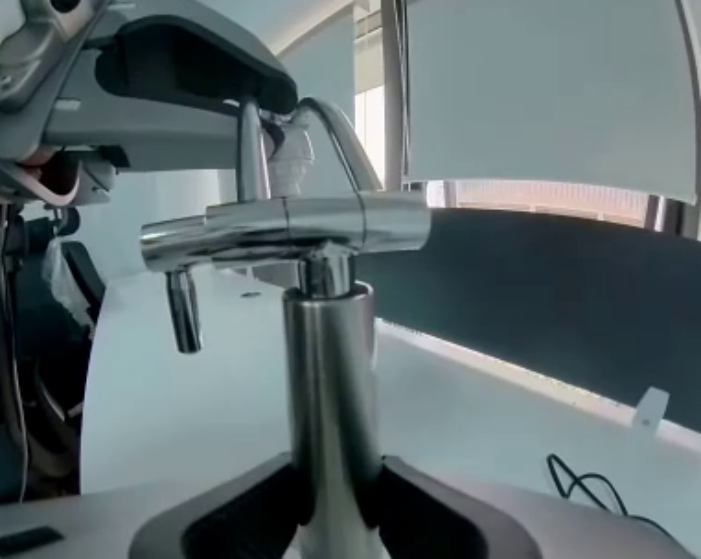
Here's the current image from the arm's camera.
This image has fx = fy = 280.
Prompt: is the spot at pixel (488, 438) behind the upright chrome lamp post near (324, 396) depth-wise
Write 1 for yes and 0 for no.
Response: 1

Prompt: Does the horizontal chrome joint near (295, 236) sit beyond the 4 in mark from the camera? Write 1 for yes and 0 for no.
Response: 0

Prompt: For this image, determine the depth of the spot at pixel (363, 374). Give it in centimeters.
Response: I'd estimate 7.1 cm.

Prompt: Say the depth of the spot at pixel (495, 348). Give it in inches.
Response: Approximately 16.8 in.

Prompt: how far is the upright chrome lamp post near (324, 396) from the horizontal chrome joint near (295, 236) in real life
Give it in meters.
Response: ~0.041 m

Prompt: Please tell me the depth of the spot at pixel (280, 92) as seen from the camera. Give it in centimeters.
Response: Roughly 12.8 cm from the viewpoint.

